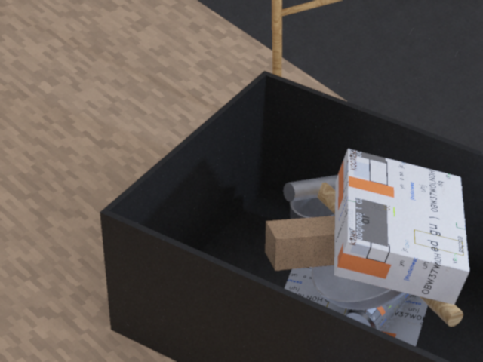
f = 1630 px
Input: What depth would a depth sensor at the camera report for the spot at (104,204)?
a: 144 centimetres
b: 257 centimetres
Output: b
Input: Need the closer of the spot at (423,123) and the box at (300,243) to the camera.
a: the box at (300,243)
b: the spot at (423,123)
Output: a
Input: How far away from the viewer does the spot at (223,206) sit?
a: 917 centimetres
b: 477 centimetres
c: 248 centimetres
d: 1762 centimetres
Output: c
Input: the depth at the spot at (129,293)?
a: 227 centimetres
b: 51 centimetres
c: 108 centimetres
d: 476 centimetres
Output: a
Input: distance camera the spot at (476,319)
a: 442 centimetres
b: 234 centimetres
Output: b
